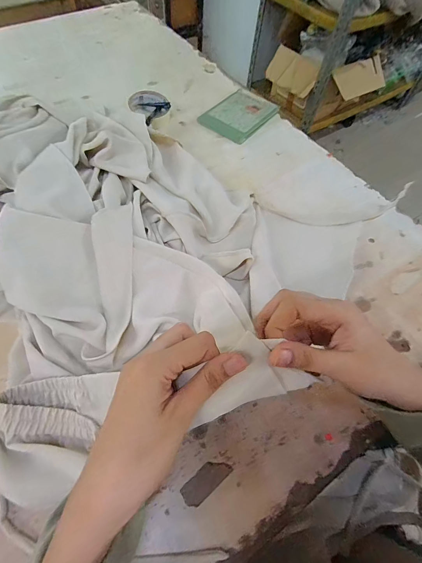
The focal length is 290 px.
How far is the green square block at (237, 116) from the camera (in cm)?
61.1
